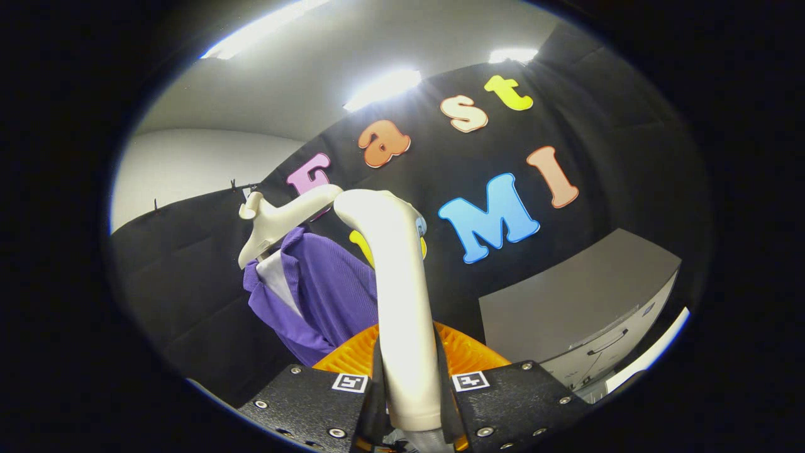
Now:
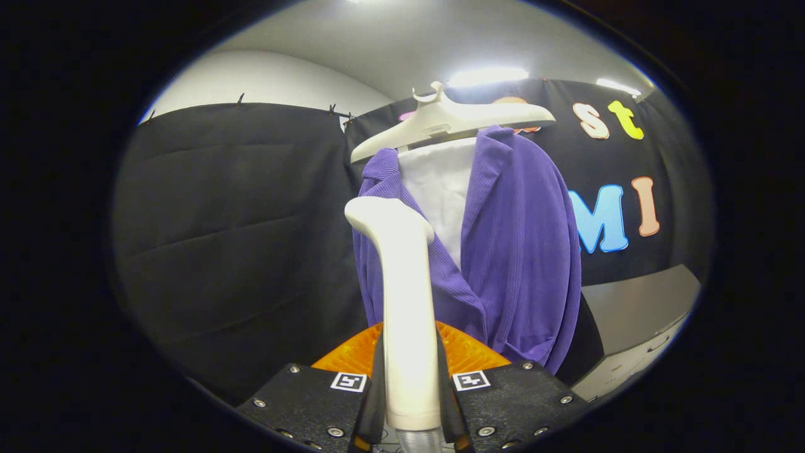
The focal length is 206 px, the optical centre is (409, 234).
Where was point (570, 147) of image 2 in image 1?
[444, 153]
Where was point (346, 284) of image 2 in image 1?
hidden
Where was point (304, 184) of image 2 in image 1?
[235, 268]
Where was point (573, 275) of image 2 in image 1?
hidden
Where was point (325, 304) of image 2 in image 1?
[296, 359]
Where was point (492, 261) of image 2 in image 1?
[329, 331]
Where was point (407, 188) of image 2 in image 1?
[270, 289]
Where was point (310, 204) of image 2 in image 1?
hidden
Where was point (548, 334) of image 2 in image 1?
hidden
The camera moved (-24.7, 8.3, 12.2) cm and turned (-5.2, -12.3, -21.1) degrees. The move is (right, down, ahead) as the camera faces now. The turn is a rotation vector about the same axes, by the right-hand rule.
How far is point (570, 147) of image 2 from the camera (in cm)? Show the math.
Same point in image 1: (444, 153)
Lens distortion: too large to triangulate
Depth ≈ 59.2 cm
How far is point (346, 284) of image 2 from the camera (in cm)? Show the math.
Same point in image 1: hidden, so can't triangulate
Depth ≈ 91.2 cm
